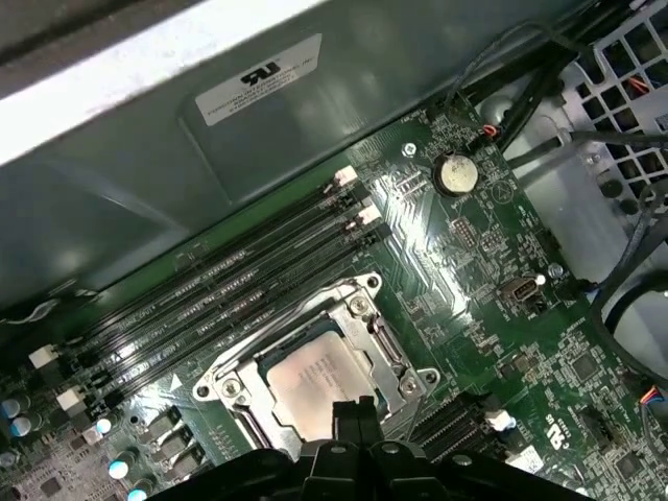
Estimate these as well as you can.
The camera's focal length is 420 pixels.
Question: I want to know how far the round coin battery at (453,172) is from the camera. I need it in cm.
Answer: 20.7 cm from the camera.

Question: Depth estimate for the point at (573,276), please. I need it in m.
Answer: About 0.220 m from the camera.

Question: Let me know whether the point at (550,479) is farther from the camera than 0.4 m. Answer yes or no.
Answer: no

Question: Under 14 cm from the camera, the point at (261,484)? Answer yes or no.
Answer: yes

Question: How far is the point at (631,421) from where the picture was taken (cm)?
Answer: Somewhere near 22.1 cm.

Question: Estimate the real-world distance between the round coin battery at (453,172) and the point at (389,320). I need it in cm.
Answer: Roughly 8.0 cm.

